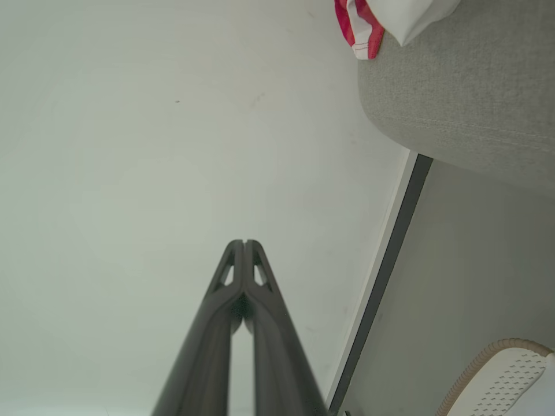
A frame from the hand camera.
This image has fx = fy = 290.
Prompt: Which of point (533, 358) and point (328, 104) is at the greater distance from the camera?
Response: Point (328, 104).

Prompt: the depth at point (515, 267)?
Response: 50 cm.

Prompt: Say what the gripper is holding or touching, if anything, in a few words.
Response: Nothing at all

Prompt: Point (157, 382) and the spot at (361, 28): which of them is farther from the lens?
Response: Point (157, 382).

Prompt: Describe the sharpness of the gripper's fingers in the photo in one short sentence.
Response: The gripper's fingers look somewhat blurry, especially toward the bottom edge of the photo.

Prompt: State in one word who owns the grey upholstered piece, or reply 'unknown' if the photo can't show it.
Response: Unknown

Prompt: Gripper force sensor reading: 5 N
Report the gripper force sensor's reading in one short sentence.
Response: The gripper force sensor reads 5 N.

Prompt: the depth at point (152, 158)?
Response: 60 cm.

